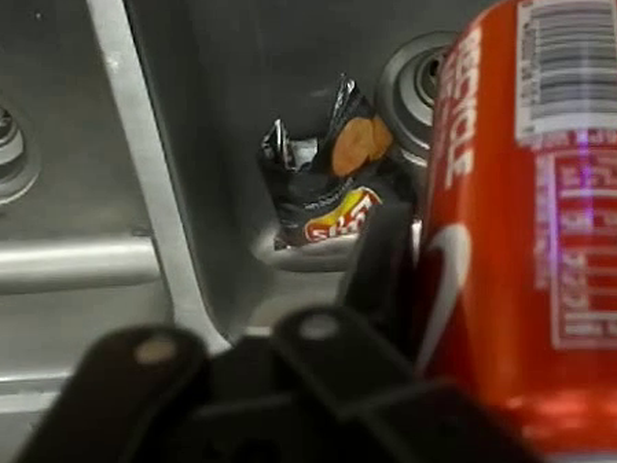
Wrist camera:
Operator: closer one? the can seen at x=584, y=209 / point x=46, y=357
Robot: the can seen at x=584, y=209
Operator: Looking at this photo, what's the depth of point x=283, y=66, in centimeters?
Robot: 73.6 centimeters
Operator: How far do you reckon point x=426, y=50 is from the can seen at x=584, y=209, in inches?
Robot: 24.3 inches
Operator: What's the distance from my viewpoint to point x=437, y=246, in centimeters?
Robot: 14.8 centimeters
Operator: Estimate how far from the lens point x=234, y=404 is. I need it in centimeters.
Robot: 11.6 centimeters
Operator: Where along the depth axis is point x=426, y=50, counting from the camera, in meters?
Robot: 0.734 meters
